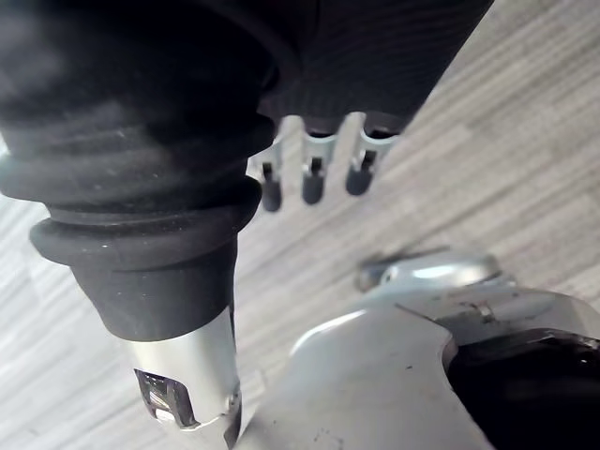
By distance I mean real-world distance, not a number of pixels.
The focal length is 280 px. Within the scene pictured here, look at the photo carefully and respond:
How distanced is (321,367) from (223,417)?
0.058 m

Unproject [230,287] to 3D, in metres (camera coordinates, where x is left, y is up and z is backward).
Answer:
(0.016, -0.013, -0.073)

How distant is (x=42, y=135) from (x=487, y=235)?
1.874ft

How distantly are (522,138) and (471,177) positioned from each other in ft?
0.328

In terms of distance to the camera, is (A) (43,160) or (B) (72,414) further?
(B) (72,414)

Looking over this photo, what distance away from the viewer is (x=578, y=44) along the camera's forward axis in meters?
0.453

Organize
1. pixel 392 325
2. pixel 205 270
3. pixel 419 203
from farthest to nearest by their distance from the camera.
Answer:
pixel 419 203 > pixel 392 325 > pixel 205 270

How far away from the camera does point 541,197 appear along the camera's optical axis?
458 mm

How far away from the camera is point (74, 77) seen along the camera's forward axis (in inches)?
1.44

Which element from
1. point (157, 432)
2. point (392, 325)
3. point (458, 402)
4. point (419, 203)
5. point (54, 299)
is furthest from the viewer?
point (54, 299)

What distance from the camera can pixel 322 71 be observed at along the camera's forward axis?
0.254 feet

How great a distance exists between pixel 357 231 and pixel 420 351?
0.441 m

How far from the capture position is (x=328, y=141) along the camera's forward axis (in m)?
0.149

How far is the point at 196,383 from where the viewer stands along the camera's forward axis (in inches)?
2.80

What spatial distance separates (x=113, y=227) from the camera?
0.052 m

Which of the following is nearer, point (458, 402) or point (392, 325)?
point (458, 402)

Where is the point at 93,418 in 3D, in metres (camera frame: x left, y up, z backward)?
(0.545, -0.497, -0.760)

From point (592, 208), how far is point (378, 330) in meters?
0.522

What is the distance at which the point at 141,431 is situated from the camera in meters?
0.700

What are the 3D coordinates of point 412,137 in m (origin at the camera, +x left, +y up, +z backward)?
(-0.223, 0.186, -0.531)

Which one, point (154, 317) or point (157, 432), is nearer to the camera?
point (154, 317)

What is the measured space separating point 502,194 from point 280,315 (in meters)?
0.462

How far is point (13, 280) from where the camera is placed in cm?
94.0
